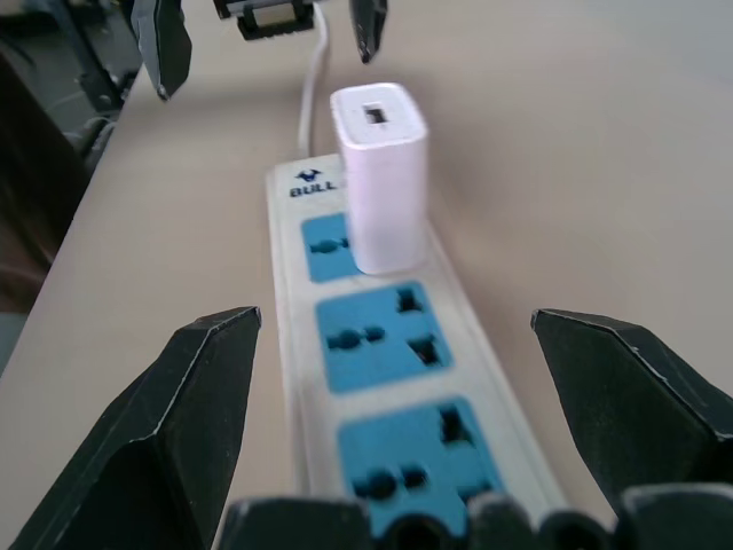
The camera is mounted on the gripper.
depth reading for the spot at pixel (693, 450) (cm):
6.1
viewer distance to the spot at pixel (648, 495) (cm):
5.1
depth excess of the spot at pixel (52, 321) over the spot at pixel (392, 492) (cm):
9.9
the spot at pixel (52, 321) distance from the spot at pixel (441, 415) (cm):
18.4
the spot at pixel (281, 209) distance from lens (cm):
18.2
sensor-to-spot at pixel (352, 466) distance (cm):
10.9
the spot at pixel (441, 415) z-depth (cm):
11.9
